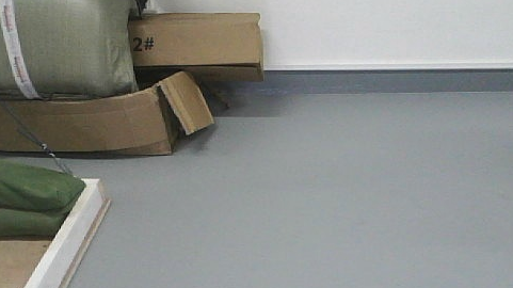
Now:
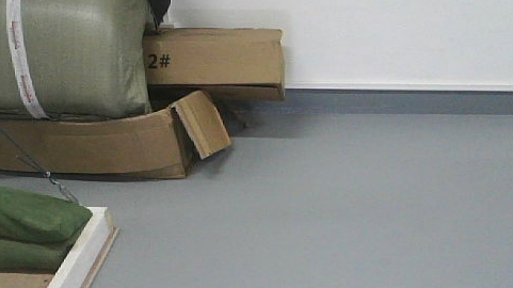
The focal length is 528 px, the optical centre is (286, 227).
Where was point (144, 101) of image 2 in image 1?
[131, 80]
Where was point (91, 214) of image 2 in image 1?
[85, 185]
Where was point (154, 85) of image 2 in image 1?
[139, 67]
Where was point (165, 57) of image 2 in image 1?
[150, 40]
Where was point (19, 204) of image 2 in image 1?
[18, 174]
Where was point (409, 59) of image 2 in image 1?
[380, 40]
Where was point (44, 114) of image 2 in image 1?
[36, 94]
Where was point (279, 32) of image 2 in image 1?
[257, 15]
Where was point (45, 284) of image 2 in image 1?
[44, 248]
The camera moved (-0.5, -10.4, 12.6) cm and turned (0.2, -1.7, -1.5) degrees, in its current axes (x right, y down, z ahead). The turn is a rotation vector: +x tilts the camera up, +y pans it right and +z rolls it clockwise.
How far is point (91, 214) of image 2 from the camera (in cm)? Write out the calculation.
Same point in image 1: (85, 185)
Lens distortion: small
Corrected for the turn = (85, 185) rotated by (-0.2, 1.7, 1.5) degrees = (104, 182)
Disparity in y = 182 - 214 = -32 px
Pixels from centre = 182 - 227 = -45 px
Depth = (focal length * move down - pixels from centre * move ahead) / disparity = (528 * (-10.4) - (-45) * 12.6) / (-32) = (-5491.2 - (-567)) / (-32) = -4924.2 / (-32) = 153.9 cm
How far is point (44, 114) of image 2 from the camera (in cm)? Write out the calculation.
Same point in image 1: (36, 94)
Lens distortion: small
Corrected for the turn = (36, 94) rotated by (-0.2, 1.7, 1.5) degrees = (59, 92)
Disparity in y = 92 - 114 = -22 px
Pixels from centre = 92 - 227 = -135 px
Depth = (focal length * move down - pixels from centre * move ahead) / disparity = (528 * (-10.4) - (-135) * 12.6) / (-22) = (-5491.2 - (-1701)) / (-22) = -3790.2 / (-22) = 172.3 cm
